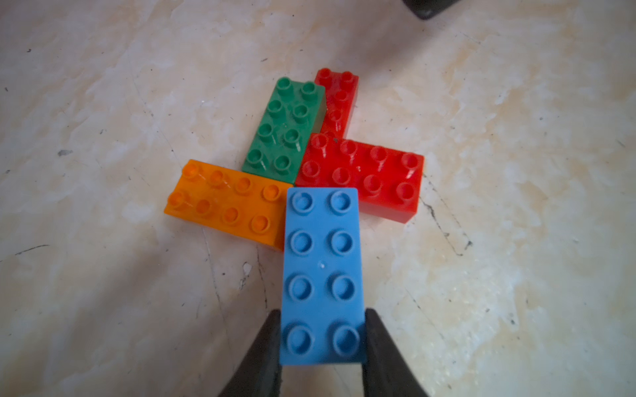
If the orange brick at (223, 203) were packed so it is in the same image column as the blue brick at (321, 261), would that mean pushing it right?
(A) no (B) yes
B
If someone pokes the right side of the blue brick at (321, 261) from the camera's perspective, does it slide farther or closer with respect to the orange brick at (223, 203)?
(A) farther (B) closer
B
